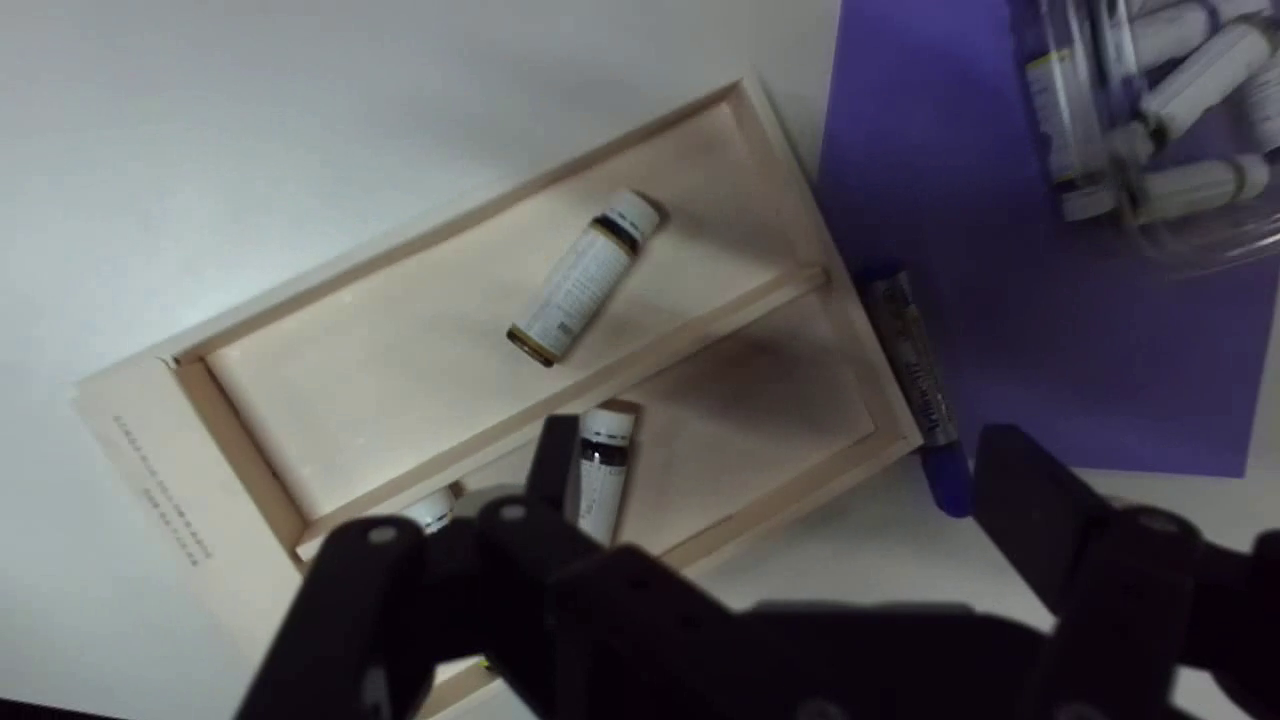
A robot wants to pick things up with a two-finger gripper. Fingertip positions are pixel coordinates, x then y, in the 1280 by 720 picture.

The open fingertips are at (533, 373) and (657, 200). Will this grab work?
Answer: Yes

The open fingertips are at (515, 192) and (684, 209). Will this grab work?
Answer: No

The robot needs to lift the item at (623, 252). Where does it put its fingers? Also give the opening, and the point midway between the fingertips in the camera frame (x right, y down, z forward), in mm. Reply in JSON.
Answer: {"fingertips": [[538, 244], [626, 309]], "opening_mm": 46, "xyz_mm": [-26, -36, 309]}

